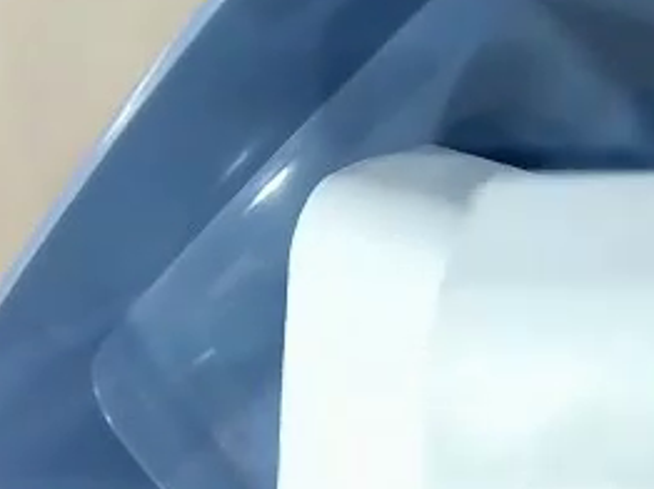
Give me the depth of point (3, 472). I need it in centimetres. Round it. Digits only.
30
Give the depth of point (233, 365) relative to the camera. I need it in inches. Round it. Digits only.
12
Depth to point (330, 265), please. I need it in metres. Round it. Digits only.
0.18
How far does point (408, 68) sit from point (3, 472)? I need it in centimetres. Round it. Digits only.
19
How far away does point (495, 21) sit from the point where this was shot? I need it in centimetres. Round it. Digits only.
23
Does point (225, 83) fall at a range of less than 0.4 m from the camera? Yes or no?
yes
